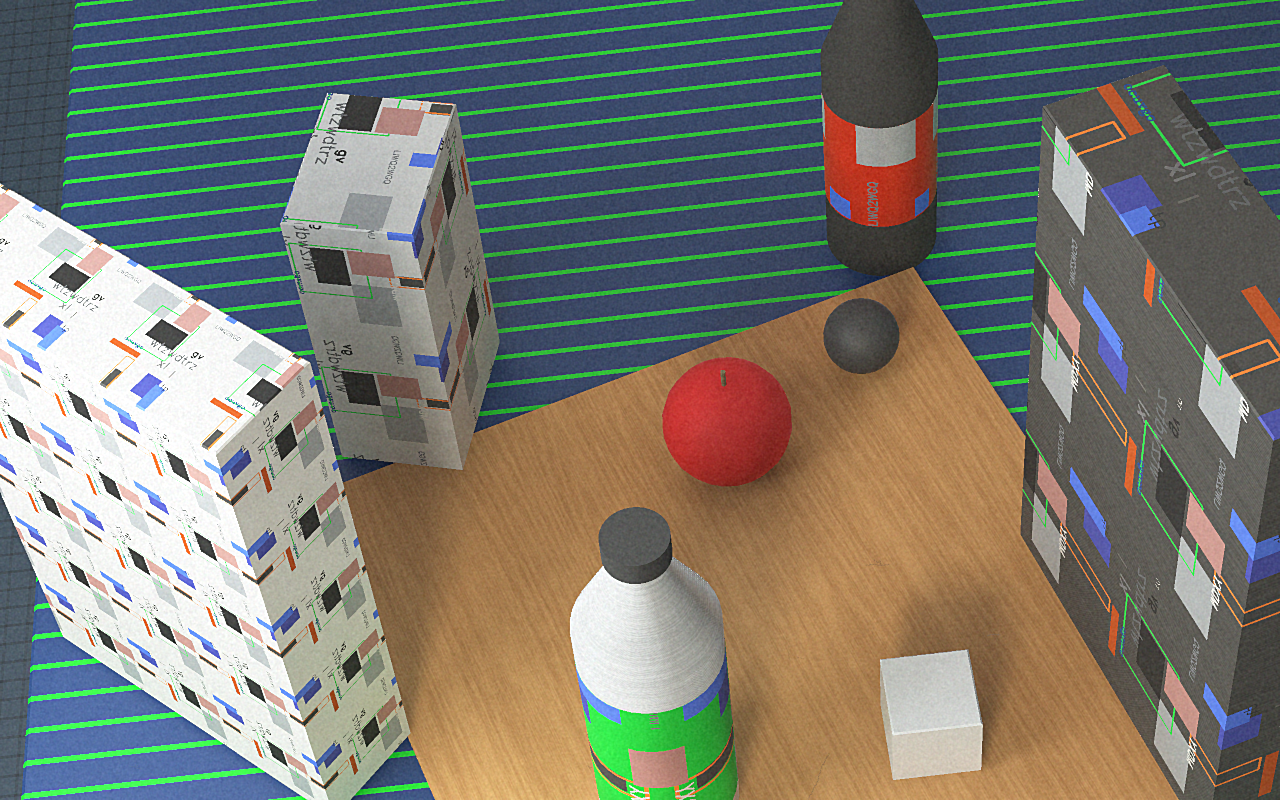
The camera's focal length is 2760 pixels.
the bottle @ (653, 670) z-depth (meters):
1.17
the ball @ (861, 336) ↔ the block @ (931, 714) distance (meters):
0.23
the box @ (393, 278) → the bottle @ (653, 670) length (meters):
0.26
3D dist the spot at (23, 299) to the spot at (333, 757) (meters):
0.27
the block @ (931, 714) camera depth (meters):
1.27
